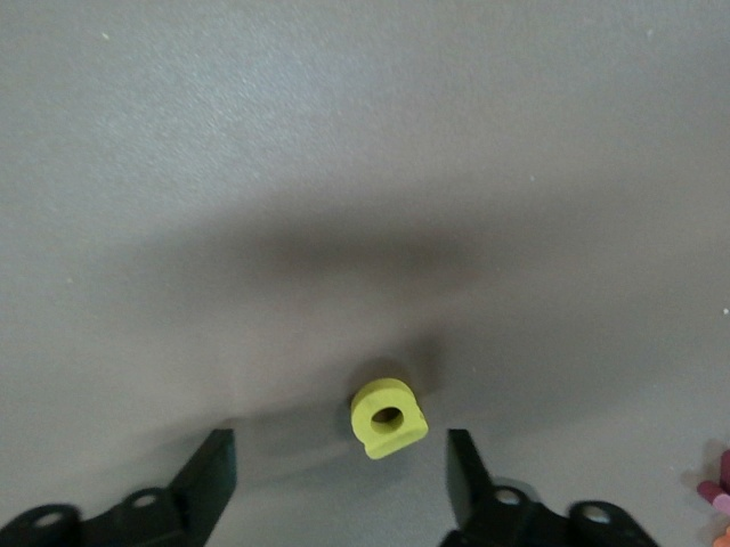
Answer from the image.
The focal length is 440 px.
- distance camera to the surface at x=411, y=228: 0.150 meters
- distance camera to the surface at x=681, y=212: 0.161 meters
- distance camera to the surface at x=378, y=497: 0.172 meters
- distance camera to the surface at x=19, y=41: 0.124 meters
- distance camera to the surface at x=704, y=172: 0.158 meters
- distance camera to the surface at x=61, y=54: 0.126 meters
